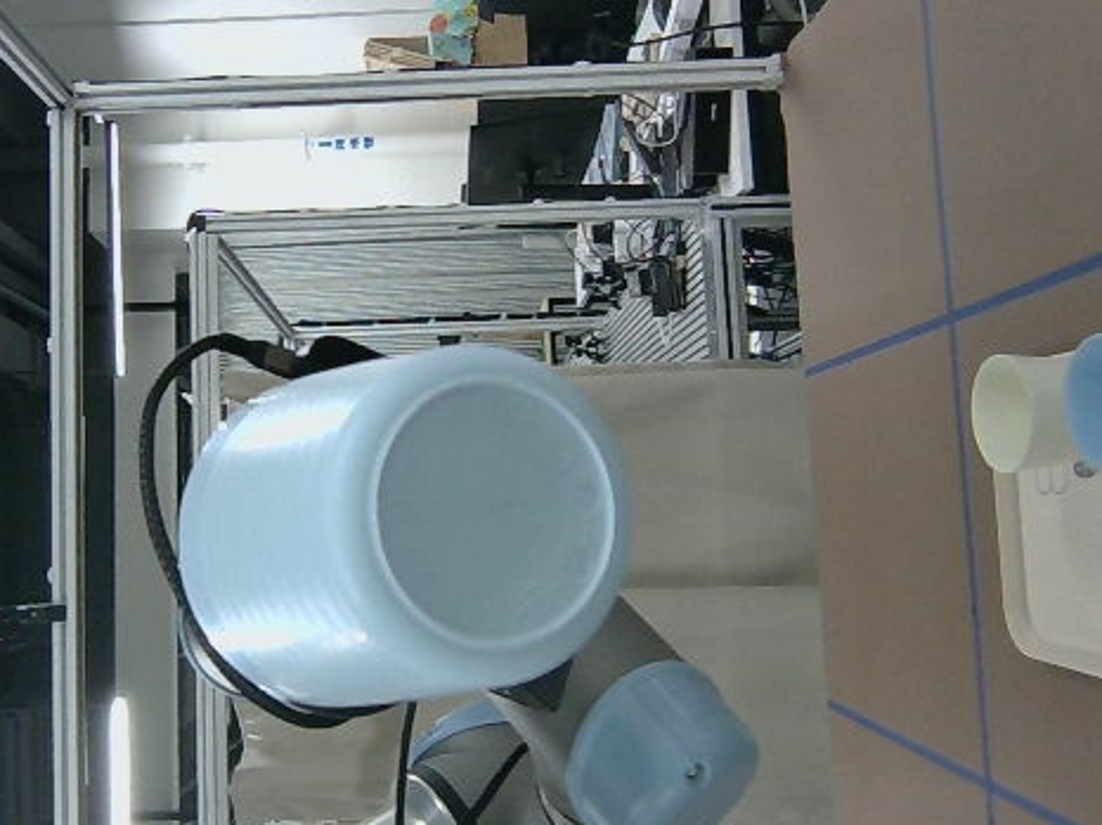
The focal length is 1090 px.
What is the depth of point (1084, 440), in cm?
62.2
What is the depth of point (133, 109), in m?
1.40
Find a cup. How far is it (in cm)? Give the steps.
Pixel: (1020, 426)
Endpoints: (1018, 356), (1027, 469)
Apparent span = sqrt((1027 - 1018)^2 + (469 - 356)^2) = 113 px
Physical span: about 7.3 cm
Depth = focal length * physical span / apparent span = 1090 * 7.3 / 113 = 70.4 cm
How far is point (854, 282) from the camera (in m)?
1.18
